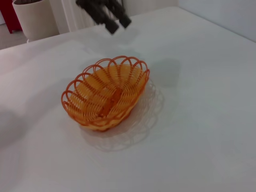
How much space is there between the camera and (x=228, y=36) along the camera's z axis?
0.571 meters

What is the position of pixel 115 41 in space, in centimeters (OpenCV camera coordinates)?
(-4.0, -14.2, 62.9)

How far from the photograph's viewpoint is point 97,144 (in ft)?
1.123

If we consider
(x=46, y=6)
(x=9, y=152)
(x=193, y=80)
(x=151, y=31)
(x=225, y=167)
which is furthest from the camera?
(x=46, y=6)

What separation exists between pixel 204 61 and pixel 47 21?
1.591 metres

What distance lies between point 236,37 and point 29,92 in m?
0.467

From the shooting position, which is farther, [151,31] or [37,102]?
[151,31]

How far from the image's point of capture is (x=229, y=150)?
307mm

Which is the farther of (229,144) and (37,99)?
(37,99)

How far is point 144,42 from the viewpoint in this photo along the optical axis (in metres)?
0.602

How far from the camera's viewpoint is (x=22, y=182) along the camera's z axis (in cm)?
30.7

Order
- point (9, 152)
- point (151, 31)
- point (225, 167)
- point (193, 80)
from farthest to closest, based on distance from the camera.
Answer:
1. point (151, 31)
2. point (193, 80)
3. point (9, 152)
4. point (225, 167)

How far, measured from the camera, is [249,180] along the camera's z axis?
272 mm

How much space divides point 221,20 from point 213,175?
18.05 inches

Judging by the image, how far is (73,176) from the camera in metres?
0.304

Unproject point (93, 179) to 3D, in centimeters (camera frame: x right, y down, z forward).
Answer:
(-4.5, 10.1, 29.7)

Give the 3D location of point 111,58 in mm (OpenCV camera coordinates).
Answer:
(-44, -87, 554)

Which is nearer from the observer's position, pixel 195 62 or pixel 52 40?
pixel 195 62

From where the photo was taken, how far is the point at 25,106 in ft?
1.451

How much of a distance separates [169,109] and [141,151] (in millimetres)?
94

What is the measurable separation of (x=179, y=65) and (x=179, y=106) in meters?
0.130

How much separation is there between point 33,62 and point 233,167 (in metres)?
0.493

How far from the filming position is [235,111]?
0.364 m
